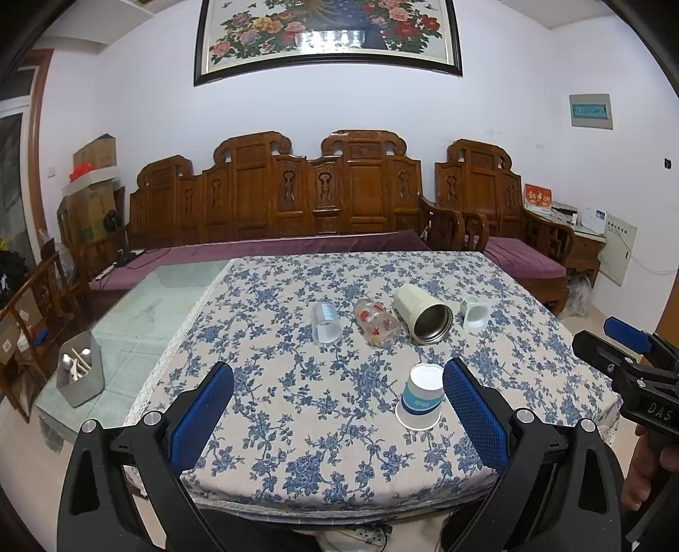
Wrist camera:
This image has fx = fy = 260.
Looking at this photo, would you say the point at 270,218 is nearer to the camera than the paper cup @ 419,403? (Y/N) N
How far away does the table @ 296,467 sit from the point where this was shot? The depth is 0.285 m.
Depth reading at the carved wooden sofa @ 296,199? Estimated at 1.517 m.
Work out how far the point at 303,340 is from the camera's viewpoint. 0.528 m.
Tell me the distance between the camera and the point at 296,252. Looks like 1.308 m.
So how far away from us is the point at 241,81 in this picture? It's 1.220 m away.
From the camera, how far is the point at 195,432? About 0.072 m from the camera.
